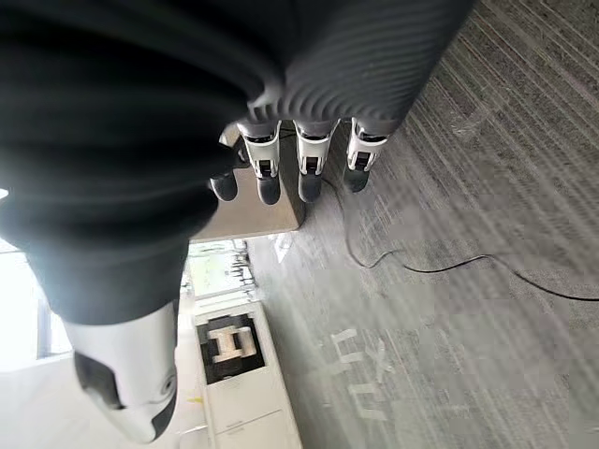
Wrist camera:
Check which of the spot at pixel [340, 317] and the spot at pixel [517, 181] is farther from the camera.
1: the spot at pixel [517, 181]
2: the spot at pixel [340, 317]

2: the spot at pixel [340, 317]

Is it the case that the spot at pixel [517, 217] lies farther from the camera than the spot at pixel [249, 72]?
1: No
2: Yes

2: Yes

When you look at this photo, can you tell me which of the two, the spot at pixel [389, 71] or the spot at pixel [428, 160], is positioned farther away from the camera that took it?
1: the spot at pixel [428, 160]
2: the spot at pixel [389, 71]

1: the spot at pixel [428, 160]

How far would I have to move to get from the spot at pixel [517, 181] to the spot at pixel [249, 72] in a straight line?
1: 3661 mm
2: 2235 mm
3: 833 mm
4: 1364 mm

3: 833 mm

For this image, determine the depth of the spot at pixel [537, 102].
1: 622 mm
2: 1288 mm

1: 622 mm

